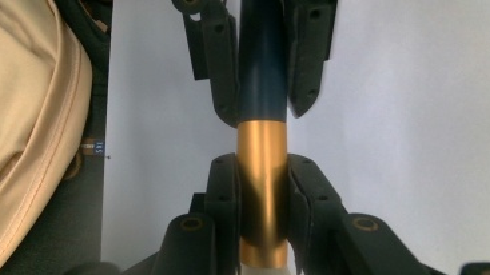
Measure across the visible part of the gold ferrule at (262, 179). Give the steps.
Actual size ≈ 4.1 cm
Edge pixels: (261, 120), (265, 267)
Apparent size = √((265 − 261)² + (267 − 120)²) = 147 px
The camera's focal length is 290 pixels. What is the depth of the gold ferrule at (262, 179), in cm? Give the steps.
Depth = focal length × actual size / apparent size = 290 × 4.1 / 147 = 8.1 cm
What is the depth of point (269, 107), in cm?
8.2
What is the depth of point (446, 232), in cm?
14.9
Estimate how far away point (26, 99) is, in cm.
19.8
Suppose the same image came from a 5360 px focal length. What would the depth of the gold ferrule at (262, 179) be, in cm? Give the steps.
Depth = focal length × actual size / apparent size = 5360 × 4.1 / 147 = 149.5 cm
